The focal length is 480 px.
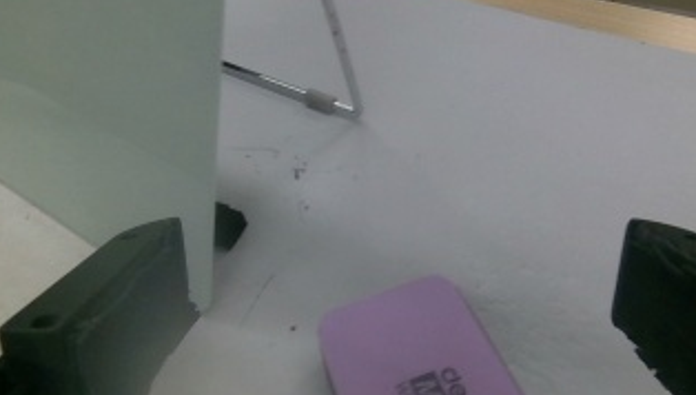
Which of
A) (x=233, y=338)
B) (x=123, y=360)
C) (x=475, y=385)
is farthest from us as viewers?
(x=233, y=338)

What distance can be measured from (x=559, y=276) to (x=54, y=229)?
23.0cm

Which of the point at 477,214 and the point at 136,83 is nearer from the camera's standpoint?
the point at 136,83

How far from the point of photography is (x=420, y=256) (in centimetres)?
20.9

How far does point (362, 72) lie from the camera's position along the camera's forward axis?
0.314 meters

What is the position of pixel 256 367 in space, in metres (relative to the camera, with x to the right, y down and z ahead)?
(-0.034, 0.063, 0.177)

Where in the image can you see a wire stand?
(338, 52)

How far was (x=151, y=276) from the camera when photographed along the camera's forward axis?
0.079 metres

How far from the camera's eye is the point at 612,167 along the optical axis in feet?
0.794

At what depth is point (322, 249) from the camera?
0.214 meters

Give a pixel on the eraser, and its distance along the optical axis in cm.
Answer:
[431,385], 14.1 cm

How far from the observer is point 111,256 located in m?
0.079

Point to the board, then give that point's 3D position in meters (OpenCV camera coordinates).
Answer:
(76, 85), at (-0.105, -0.043, 0.187)

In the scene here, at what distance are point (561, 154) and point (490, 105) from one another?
0.173ft

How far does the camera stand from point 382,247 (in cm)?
21.4

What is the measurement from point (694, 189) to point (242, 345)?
222 mm

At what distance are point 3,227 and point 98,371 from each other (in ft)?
0.702

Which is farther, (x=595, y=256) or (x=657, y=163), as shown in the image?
(x=657, y=163)

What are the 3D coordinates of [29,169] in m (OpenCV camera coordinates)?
(-0.151, -0.013, 0.231)

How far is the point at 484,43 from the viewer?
331 millimetres
